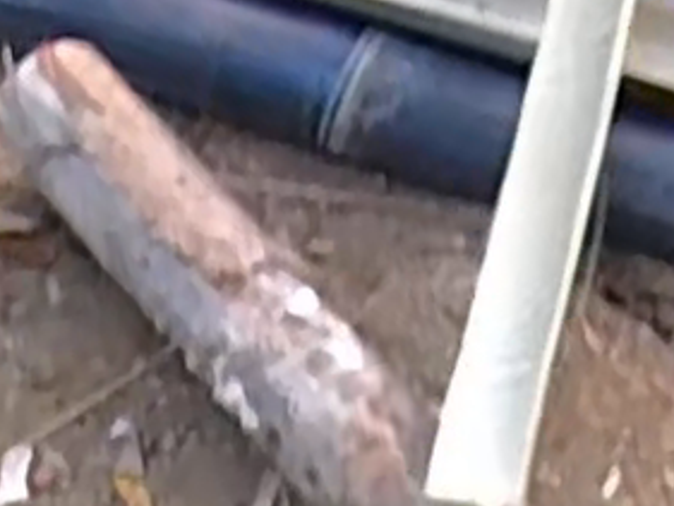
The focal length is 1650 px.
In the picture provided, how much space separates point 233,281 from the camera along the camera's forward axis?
0.652 metres

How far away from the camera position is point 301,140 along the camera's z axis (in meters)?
0.789

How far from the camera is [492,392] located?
0.601 metres

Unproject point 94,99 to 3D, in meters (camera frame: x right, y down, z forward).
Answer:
(-0.104, -0.066, 0.710)

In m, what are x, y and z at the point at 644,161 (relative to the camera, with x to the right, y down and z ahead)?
(0.140, -0.042, 0.755)

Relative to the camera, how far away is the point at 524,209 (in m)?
0.641

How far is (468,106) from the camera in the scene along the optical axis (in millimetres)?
770

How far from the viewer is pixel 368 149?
30.42 inches

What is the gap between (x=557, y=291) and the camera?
2.025 feet

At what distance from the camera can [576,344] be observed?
0.734 meters

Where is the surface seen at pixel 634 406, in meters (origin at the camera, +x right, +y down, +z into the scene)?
(0.129, 0.067, 0.714)

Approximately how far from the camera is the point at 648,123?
76.6 cm
